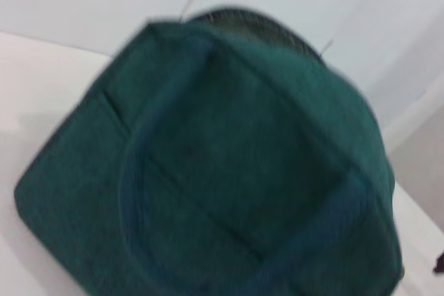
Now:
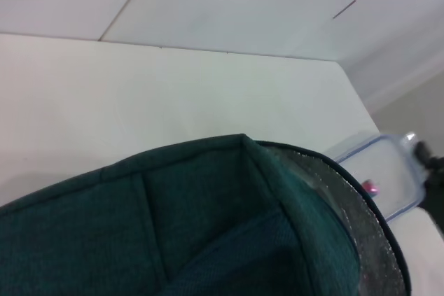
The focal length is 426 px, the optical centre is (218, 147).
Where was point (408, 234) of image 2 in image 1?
[425, 232]
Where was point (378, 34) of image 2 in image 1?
[356, 78]
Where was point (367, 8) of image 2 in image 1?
[344, 49]
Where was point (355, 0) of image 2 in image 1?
[334, 40]
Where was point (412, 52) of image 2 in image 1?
[386, 100]
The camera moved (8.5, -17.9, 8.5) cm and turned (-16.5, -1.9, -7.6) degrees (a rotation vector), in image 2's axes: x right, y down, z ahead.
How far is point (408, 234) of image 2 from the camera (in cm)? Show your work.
In image 1: (425, 232)
Lens distortion: small
With the camera's turn undone = (425, 232) rotated by (16.5, 1.9, 7.6) degrees = (433, 136)
Parallax in y = 136 − 234 = -98 px
Pixels from centre = 136 − 147 = -11 px
Depth = (focal length × move down − pixels from centre × move ahead) ÷ parallax = (426 × (-17.9) − (-11) × 8.5) ÷ (-98) = (-7625.4 − (-93.5)) ÷ (-98) = -7531.9 ÷ (-98) = 76.9 cm
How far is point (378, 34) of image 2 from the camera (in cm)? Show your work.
In image 1: (356, 78)
Lens distortion: small
With the camera's turn undone = (356, 78) rotated by (16.5, 1.9, 7.6) degrees = (402, -37)
Parallax in y = -37 − 34 = -71 px
Pixels from centre = -37 − 147 = -184 px
Depth = (focal length × move down − pixels from centre × move ahead) ÷ parallax = (426 × (-17.9) − (-184) × 8.5) ÷ (-71) = (-7625.4 − (-1564)) ÷ (-71) = -6061.4 ÷ (-71) = 85.4 cm
